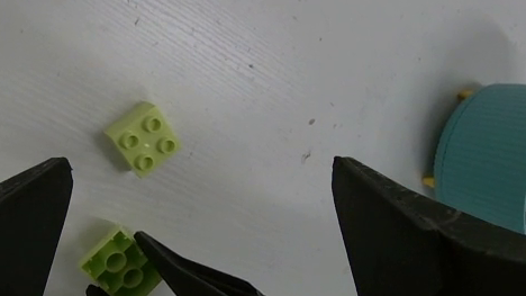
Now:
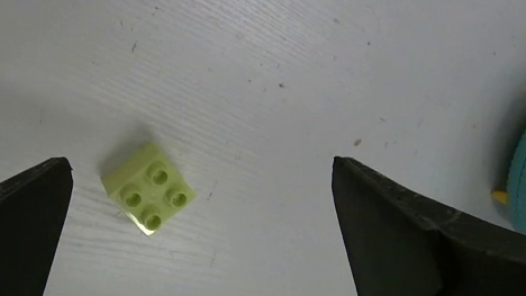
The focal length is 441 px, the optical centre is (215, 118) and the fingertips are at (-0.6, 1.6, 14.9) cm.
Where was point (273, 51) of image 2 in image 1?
[245, 37]
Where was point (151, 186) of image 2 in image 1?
[146, 133]
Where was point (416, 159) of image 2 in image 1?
[359, 141]
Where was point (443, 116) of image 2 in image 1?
[380, 106]
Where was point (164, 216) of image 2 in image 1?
[156, 158]
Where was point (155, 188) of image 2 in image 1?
[150, 134]
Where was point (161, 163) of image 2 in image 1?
[155, 114]
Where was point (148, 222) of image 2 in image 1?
[143, 161]
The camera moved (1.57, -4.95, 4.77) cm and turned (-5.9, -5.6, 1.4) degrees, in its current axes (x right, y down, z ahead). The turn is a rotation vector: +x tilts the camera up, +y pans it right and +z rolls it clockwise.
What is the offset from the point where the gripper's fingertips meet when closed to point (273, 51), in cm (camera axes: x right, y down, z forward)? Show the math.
Match in image 1: (245, 37)
Lens distortion: small
Without the rotation = (245, 37) rotated by (5.9, 5.6, -1.4) degrees = (287, -14)
Shift in y = -14 - 51 = -65 px
Pixels from centre = -14 - 118 = -132 px
Depth = (focal length × move down - pixels from centre × move ahead) / shift = (441 × (-4.95) - (-132) × 4.77) / (-65) = (-2182.95 - (-629.64)) / (-65) = -1553.31 / (-65) = 23.9 cm
Right of the camera = (x - centre x) × depth / focal length = (273 - 215) × 23.9 / 441 = 3.1 cm
Down from the camera = (y - centre y) × depth / focal length = (51 - 118) × 23.9 / 441 = -3.6 cm
Offset = (right, down, depth) - fingertips = (3.1, -3.6, 23.9) - (-0.6, 1.6, 14.9) = (3.7, -5.2, 9.0) cm
Between the fingers? no
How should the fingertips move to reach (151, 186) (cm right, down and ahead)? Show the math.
Match in image 1: (146, 133)
Lens distortion: small
Without the rotation = (146, 133) rotated by (5.9, 5.6, -1.4) degrees = (189, 89)
Shift in y = 89 - 186 = -97 px
Pixels from centre = 89 - 118 = -29 px
Depth = (focal length × move down - pixels from centre × move ahead) / shift = (441 × (-4.95) - (-29) × 4.77) / (-97) = (-2182.95 - (-138.33)) / (-97) = -2044.62 / (-97) = 21.1 cm
Right of the camera = (x - centre x) × depth / focal length = (151 - 215) × 21.1 / 441 = -3.1 cm
Down from the camera = (y - centre y) × depth / focal length = (186 - 118) × 21.1 / 441 = 3.3 cm
Offset = (right, down, depth) - fingertips = (-3.1, 3.3, 21.1) - (-0.6, 1.6, 14.9) = (-2.5, 1.7, 6.2) cm
Between the fingers? no
